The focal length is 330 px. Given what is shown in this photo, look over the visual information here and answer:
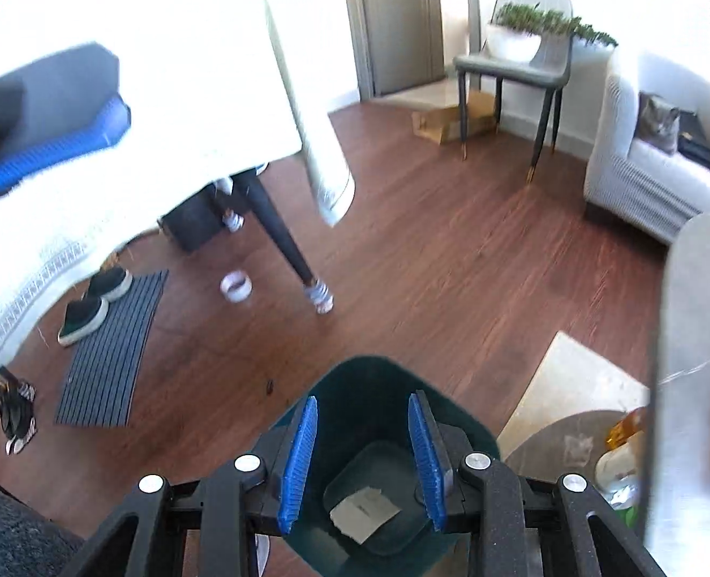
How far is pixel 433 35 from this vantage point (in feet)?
6.413

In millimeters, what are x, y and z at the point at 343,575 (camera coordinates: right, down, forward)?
(-14, 292, 243)

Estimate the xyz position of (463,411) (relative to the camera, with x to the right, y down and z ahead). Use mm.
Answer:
(112, 126, 310)

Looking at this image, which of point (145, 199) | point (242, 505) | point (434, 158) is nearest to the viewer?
point (242, 505)

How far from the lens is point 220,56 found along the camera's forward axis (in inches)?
11.94

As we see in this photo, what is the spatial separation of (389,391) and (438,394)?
3.53 inches

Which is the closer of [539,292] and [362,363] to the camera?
[362,363]

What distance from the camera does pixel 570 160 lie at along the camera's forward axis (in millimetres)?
1203

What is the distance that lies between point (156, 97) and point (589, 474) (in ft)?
2.512

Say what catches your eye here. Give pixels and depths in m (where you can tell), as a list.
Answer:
- white paper scrap [366, 513]: 0.442 m
- dark green trash bin [363, 570]

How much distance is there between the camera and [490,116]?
136.5 centimetres

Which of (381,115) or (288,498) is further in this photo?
(381,115)

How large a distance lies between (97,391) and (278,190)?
0.972 m

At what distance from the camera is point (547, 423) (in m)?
0.526

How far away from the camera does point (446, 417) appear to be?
0.338 meters

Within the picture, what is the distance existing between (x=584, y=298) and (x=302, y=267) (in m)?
0.712

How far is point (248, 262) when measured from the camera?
3.177 ft

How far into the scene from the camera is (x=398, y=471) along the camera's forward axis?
51.7 cm
